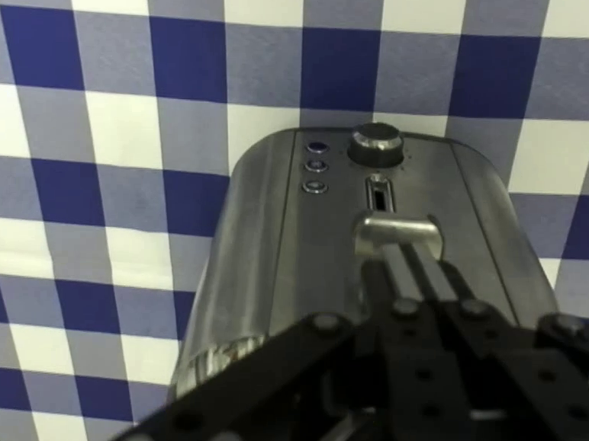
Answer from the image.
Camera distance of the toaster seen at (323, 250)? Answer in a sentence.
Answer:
The toaster seen at (323, 250) is at a depth of 0.209 m.
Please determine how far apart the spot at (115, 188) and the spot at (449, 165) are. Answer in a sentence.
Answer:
Measured in 3D, the distance from the spot at (115, 188) to the spot at (449, 165) is 0.199 m.
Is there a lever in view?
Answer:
yes
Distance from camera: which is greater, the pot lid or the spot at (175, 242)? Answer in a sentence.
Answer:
I can't answer that: there isn't a pot lid in the photo.
